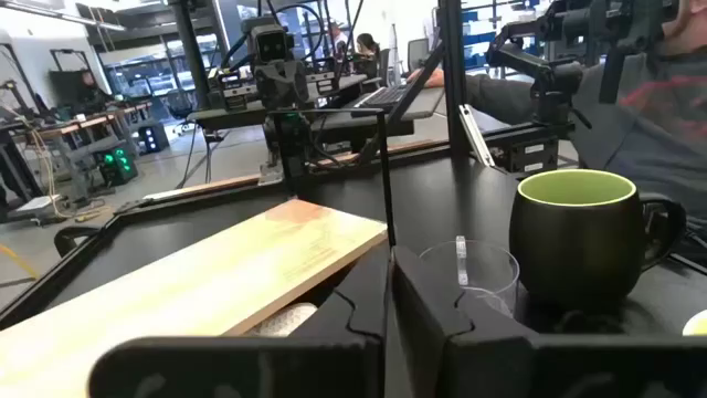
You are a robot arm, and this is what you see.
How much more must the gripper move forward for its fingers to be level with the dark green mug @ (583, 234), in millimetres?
153
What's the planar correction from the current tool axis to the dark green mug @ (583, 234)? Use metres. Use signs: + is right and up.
[0.165, -0.061]
